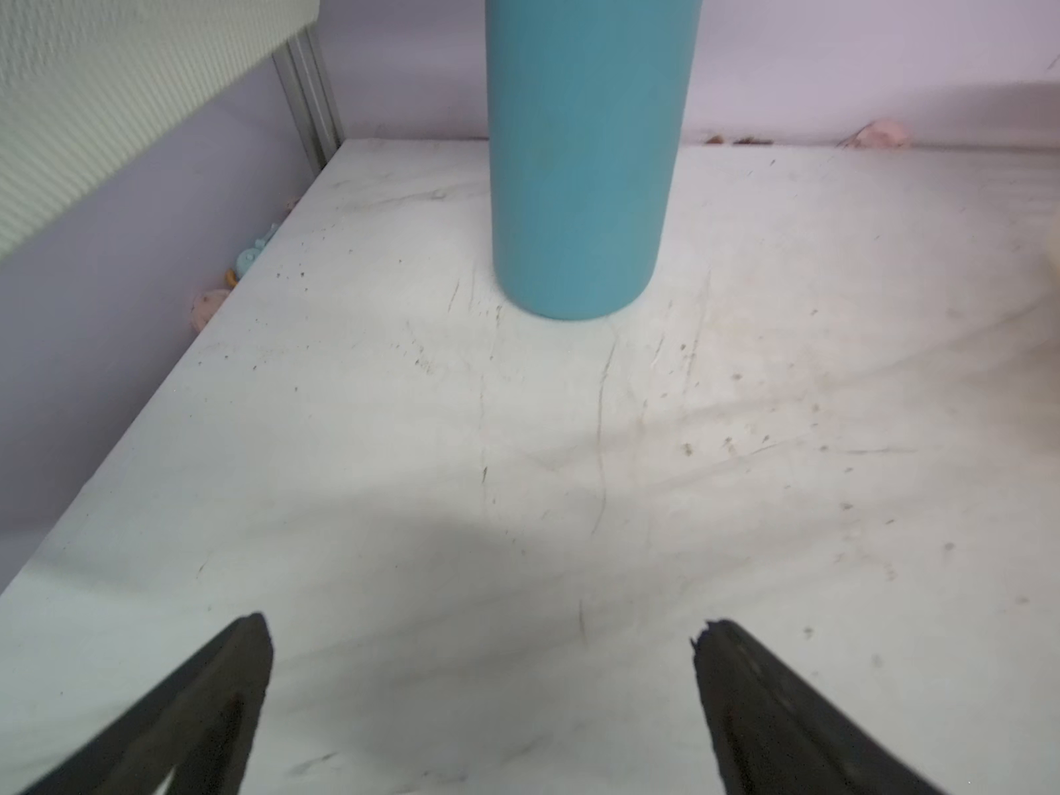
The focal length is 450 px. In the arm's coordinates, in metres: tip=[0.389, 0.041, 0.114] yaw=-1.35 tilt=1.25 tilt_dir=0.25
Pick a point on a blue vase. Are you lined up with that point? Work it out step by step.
Blue vase: pixel (586, 61)
Going straight down, the gripper lands at: (510, 731)
Offset right in the image ≈ 0.043 m
Offset up in the image ≈ 0.172 m
Image right, in the arm's axes = (cos(yaw), sin(yaw)) = (cos(-1.35), sin(-1.35)) = (0.219, -0.976)
Image up, in the arm's axes = (-sin(yaw), cos(yaw)) = (0.976, 0.219)
Move = offset right × image right + offset up × image up = 0.043 × (0.219, -0.976) + 0.172 × (0.976, 0.219) = (0.177, -0.004) m
Goal = tip + move = (0.389, 0.041) + (0.177, -0.004) = (0.566, 0.037) m
Length of the move = √(0.177² + (-0.004)²) = 0.177 m
Lined up (within 0.02 m)? 0.177 ≥ 0.02, so no
